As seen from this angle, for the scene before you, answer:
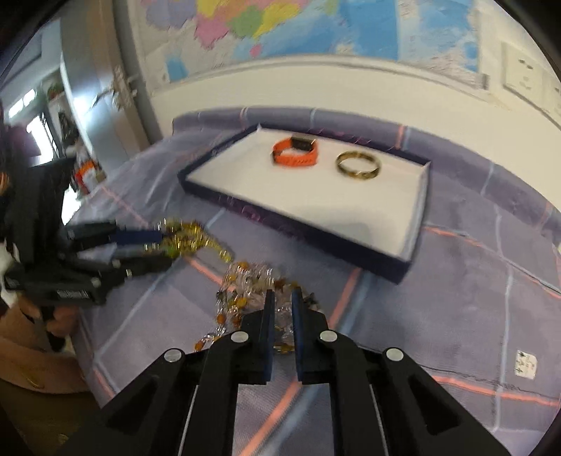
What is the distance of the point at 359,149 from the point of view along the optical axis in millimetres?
276

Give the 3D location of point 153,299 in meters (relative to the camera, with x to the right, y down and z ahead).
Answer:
(-0.124, 0.055, 0.177)

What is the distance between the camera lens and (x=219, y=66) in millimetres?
365

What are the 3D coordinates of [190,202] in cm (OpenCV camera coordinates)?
(-12.2, -5.4, 26.7)

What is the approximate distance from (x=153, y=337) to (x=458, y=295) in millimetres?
270

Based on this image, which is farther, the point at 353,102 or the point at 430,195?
the point at 353,102

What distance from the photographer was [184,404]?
2.07 inches

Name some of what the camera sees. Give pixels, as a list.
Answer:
- orange watch (295, 151)
- gold bangle (357, 164)

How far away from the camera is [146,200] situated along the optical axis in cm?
29.0

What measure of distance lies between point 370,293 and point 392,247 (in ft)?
0.18

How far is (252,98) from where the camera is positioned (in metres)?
0.40

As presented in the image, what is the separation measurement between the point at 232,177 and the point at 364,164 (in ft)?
0.61

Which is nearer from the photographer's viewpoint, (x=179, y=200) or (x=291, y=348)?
(x=291, y=348)

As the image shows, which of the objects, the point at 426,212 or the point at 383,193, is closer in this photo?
the point at 426,212

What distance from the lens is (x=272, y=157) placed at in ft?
1.01

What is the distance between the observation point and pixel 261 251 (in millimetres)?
199

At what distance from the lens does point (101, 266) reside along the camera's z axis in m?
0.12

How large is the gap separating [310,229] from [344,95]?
0.29 meters
